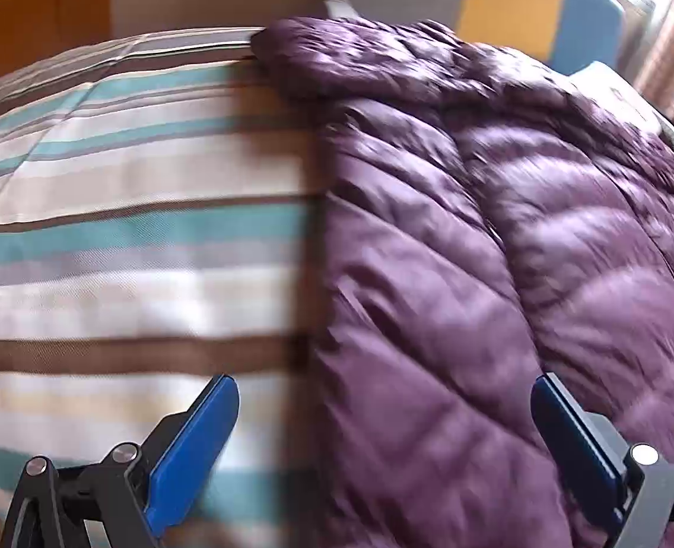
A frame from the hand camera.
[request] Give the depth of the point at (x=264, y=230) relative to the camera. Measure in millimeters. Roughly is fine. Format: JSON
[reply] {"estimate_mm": 166}
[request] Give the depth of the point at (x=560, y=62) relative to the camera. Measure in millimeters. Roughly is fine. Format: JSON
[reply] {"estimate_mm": 979}
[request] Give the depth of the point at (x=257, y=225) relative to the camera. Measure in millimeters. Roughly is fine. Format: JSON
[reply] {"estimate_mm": 168}
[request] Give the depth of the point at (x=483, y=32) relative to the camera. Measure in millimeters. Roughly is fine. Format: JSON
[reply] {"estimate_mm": 920}
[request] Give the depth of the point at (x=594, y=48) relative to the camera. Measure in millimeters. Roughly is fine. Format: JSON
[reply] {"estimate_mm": 937}
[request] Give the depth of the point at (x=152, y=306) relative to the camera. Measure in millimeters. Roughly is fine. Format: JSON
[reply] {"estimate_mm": 131}
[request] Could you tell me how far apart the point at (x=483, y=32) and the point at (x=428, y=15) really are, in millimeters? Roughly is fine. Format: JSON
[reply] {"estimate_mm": 194}
